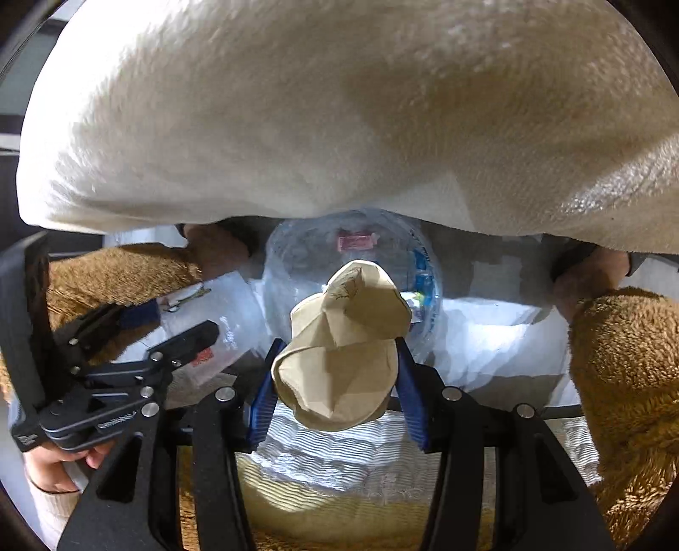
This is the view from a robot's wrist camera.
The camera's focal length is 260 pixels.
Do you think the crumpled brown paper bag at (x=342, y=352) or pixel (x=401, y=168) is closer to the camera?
pixel (x=401, y=168)
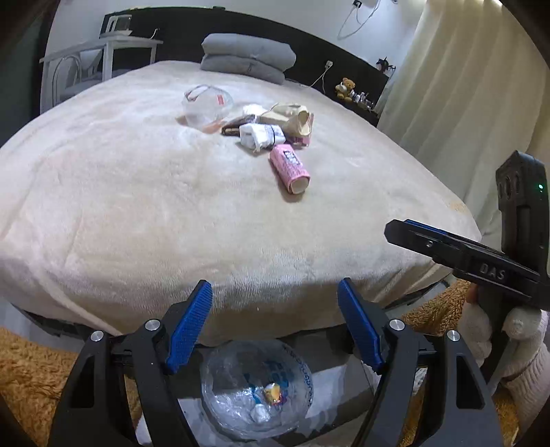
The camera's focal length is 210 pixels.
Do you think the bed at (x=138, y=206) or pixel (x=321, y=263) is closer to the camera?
bed at (x=138, y=206)
